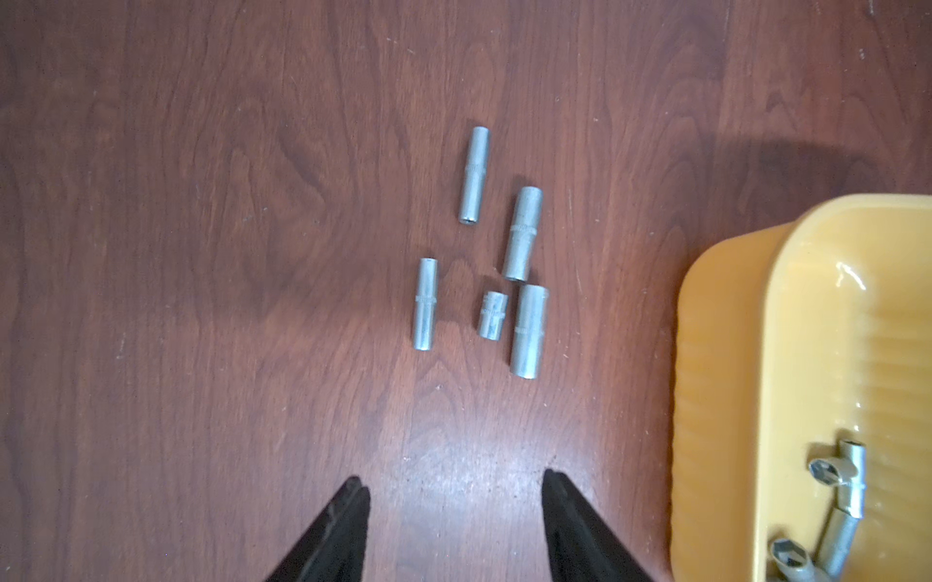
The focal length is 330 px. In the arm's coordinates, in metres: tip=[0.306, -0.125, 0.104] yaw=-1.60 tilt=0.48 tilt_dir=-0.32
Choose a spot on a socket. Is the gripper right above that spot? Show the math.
Socket: at (787, 556)
Going straight down, the gripper lands at: (437, 385)
Gap right in the image: about 0.225 m
Gap up in the image: about -0.110 m
Image right, in the arm's axes = (cos(yaw), sin(yaw)) = (cos(-1.60), sin(-1.60)) = (-0.029, -1.000)
Image up, in the arm's axes = (-sin(yaw), cos(yaw)) = (1.000, -0.029)
Move = gap right * image right + gap up * image up = 0.225 * (-0.029, -1.000) + (-0.110) * (1.000, -0.029) = (-0.117, -0.222) m
Target = tip + move = (0.306, -0.125) + (-0.117, -0.222) = (0.189, -0.347) m
Length of the move = sqrt((-0.117)^2 + (-0.222)^2) = 0.251 m
Lined up (within 0.02 m)? 0.251 >= 0.02, so no
